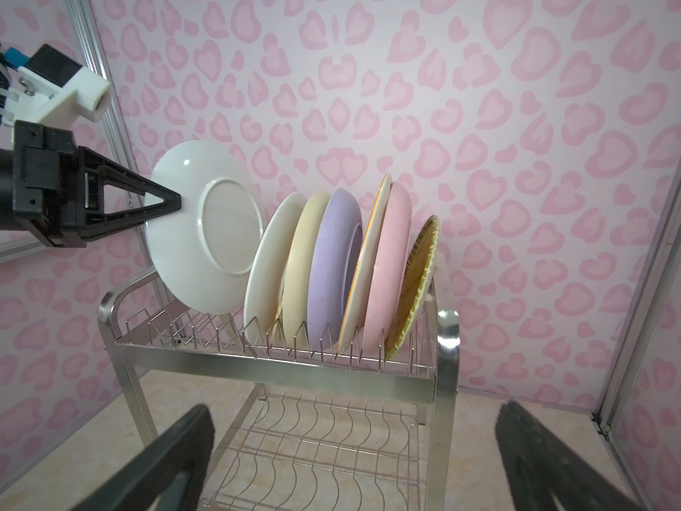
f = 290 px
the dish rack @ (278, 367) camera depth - 29.0 centimetres
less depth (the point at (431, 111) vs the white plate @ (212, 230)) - the white plate @ (212, 230)
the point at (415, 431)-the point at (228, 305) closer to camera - the point at (228, 305)
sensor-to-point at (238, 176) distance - 36.8 centimetres
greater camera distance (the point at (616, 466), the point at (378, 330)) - the point at (616, 466)
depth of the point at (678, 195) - 43.8 centimetres
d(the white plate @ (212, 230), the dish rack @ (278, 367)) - 15.7 centimetres
